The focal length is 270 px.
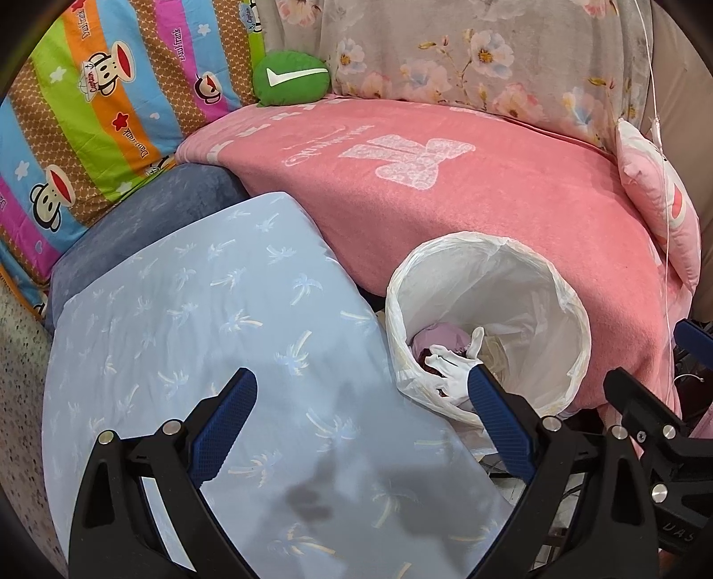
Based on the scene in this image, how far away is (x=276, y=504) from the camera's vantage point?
0.180 meters

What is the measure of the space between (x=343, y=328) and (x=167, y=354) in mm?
238

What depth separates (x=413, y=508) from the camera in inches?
6.93

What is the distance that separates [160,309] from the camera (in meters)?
0.333

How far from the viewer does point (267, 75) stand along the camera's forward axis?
0.874 metres

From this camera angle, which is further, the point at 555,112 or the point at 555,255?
the point at 555,112

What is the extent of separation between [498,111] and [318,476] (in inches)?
41.83

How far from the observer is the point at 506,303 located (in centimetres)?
39.0

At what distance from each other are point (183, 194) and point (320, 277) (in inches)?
23.47

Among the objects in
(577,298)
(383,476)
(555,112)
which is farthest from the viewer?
(555,112)

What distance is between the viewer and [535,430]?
0.064 metres

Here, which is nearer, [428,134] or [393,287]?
[393,287]

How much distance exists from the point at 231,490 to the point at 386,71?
1.245 m

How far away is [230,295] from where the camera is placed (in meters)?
0.343

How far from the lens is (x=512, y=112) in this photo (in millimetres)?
678

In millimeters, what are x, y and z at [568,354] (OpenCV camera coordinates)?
(248, 77, 255)

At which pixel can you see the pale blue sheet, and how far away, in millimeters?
(200, 311), 327 millimeters

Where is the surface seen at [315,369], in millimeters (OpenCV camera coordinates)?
(-48, 80, 271)
